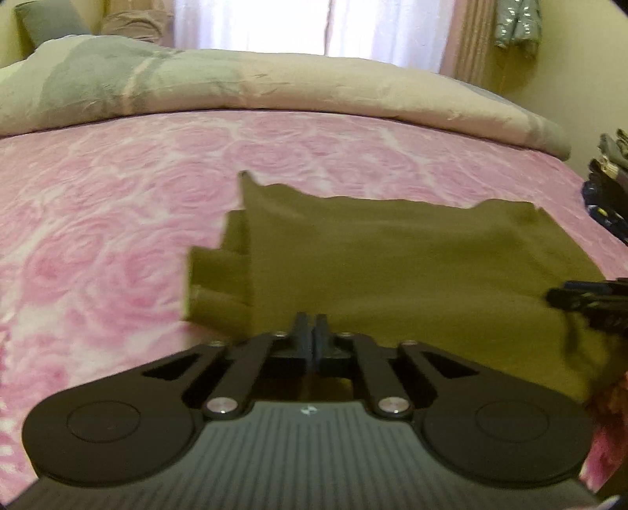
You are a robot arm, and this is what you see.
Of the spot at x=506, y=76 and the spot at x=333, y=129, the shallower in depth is the spot at x=333, y=129.
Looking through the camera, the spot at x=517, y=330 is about 15.5 cm away.
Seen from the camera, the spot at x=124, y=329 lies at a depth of 15.9 cm.
